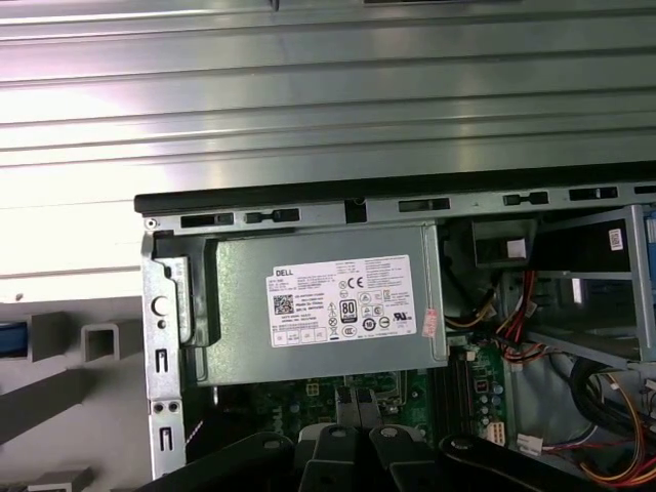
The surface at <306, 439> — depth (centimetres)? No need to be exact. The surface at <306, 439> sits about 11 cm away.
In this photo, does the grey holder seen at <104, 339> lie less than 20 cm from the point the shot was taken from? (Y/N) N.
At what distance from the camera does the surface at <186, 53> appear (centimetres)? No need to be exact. It's 38 cm away.
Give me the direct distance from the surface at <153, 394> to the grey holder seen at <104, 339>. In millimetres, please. I get 177 mm.
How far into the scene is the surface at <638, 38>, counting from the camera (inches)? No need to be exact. It's roughly 16 in from the lens.
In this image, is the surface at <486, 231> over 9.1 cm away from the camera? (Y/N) Y.
